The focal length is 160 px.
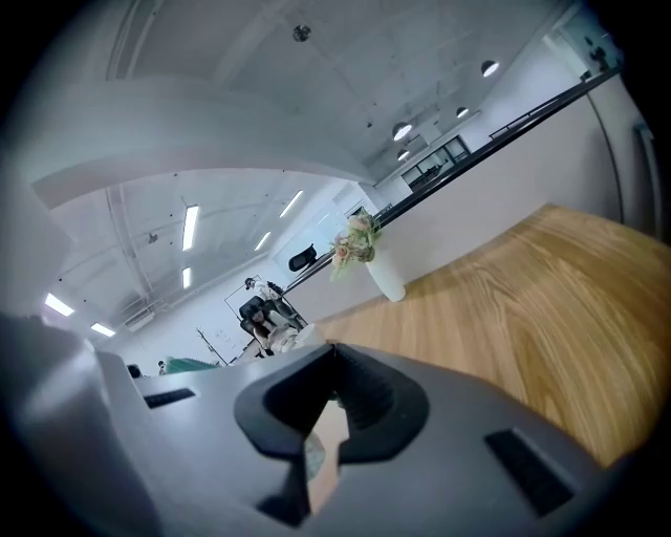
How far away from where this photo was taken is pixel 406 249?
51.8 centimetres

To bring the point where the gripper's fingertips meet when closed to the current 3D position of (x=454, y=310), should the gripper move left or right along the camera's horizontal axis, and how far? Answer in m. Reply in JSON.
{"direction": "right", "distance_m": 0.282}

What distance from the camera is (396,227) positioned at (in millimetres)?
501

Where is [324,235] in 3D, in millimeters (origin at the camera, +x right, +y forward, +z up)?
(-364, 5055, 978)

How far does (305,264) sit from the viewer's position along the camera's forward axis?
141.9 centimetres

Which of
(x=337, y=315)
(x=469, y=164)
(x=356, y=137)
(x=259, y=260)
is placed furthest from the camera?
(x=259, y=260)

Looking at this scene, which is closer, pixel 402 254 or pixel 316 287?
pixel 402 254

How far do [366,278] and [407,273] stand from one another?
0.161 meters

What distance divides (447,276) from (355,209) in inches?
179.12

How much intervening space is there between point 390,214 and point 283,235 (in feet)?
17.397

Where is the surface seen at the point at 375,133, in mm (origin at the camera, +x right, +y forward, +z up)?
(1096, 3512, 3603)

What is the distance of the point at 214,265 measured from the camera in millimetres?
4543

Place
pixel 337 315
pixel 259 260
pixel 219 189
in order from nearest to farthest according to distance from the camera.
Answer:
1. pixel 337 315
2. pixel 219 189
3. pixel 259 260

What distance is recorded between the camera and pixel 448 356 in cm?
23.2

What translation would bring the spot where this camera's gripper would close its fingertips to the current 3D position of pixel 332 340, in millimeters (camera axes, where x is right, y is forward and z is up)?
(-4, 463, -233)

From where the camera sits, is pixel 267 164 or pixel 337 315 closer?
pixel 337 315

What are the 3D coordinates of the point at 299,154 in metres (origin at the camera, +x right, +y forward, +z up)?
(-0.458, 1.728, 1.397)

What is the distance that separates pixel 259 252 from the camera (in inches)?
215.26

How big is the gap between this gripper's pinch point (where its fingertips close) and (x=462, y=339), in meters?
0.295

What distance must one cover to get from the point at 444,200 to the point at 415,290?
0.300 m

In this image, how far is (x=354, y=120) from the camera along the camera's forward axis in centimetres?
265.0

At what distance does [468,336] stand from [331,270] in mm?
532

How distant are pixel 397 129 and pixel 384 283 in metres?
3.684

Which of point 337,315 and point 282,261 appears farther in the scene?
point 282,261

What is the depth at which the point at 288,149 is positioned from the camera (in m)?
1.580

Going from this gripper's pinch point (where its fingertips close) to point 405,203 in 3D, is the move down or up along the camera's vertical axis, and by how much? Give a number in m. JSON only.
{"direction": "up", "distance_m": 0.263}

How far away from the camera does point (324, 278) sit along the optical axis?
0.714 m
